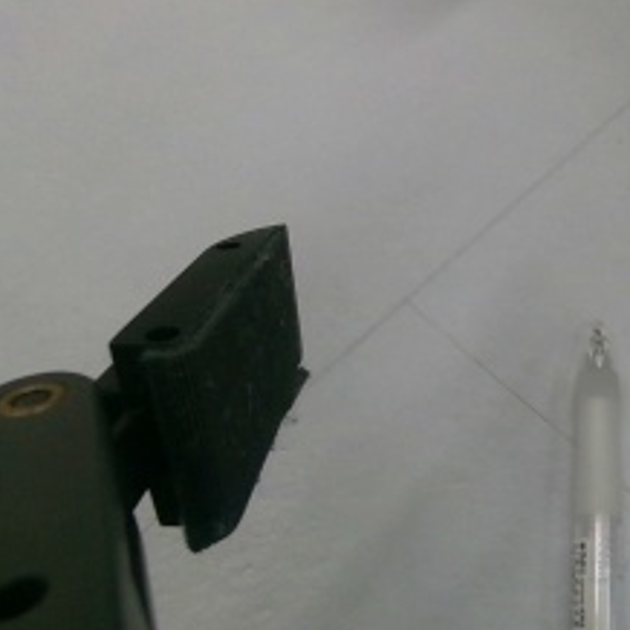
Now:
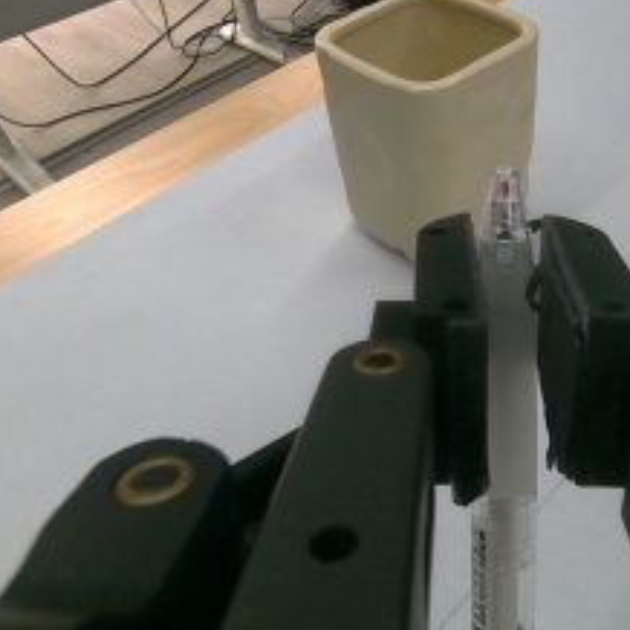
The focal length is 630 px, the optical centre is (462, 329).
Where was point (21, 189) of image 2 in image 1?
out of view
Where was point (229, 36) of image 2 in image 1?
out of view
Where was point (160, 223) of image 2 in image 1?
out of view
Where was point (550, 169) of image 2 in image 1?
out of view
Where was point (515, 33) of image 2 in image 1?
out of view
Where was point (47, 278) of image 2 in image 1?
out of view
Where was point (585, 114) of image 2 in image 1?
out of view
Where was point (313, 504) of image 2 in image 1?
on the gripper
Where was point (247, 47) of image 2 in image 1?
out of view
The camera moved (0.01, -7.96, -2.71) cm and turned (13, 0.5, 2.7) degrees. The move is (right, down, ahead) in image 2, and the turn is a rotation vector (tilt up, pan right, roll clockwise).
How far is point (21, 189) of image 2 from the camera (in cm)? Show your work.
Match in image 1: out of view, so can't triangulate
Depth ≈ 142.0 cm
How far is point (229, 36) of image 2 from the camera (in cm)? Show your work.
Match in image 1: out of view, so can't triangulate
Depth ≈ 189.0 cm
